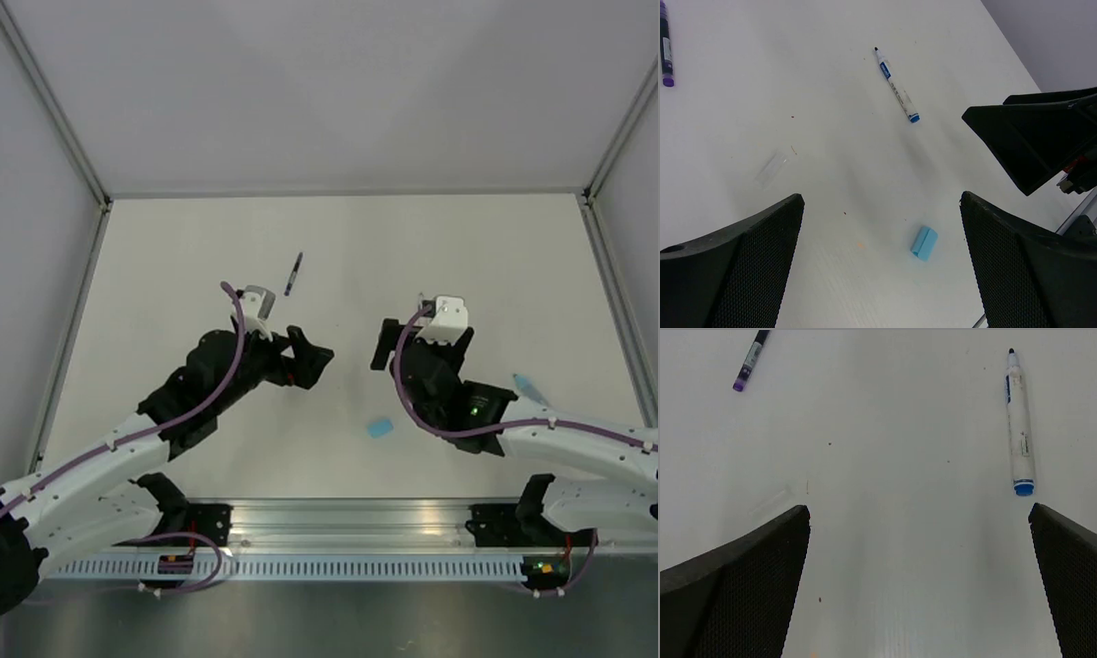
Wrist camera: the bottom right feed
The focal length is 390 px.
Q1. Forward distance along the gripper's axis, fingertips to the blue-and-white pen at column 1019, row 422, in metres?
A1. 0.156 metres

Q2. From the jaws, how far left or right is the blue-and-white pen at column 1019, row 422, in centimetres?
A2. right by 8.4 centimetres

